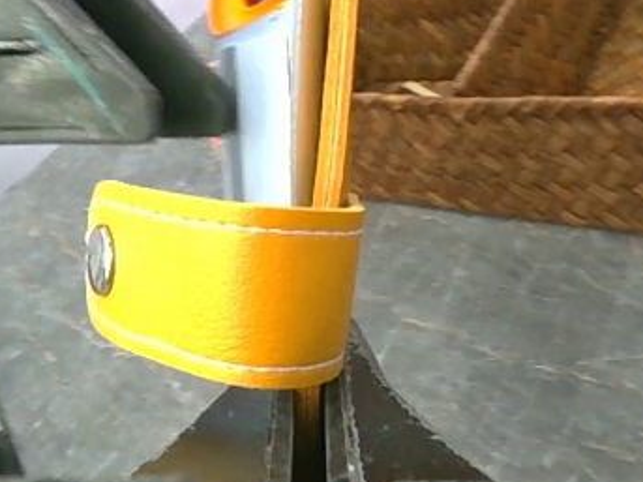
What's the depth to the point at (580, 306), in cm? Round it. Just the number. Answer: 33
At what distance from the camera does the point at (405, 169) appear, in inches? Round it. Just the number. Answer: 16
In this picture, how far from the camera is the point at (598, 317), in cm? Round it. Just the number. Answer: 33
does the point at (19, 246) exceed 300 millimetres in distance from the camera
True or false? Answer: true
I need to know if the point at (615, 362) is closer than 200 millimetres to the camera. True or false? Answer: false
